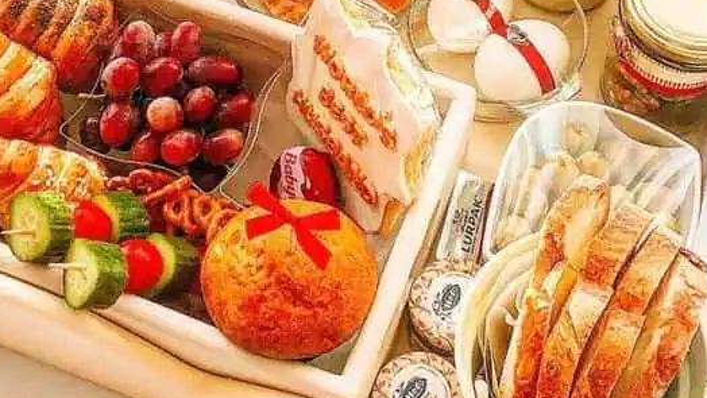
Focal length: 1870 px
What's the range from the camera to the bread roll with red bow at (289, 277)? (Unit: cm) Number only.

86.9

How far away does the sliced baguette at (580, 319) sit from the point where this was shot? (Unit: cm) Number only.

81.8

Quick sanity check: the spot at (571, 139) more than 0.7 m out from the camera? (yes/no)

Yes.

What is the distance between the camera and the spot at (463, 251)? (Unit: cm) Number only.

97.3

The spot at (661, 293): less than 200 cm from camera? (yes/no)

Yes.

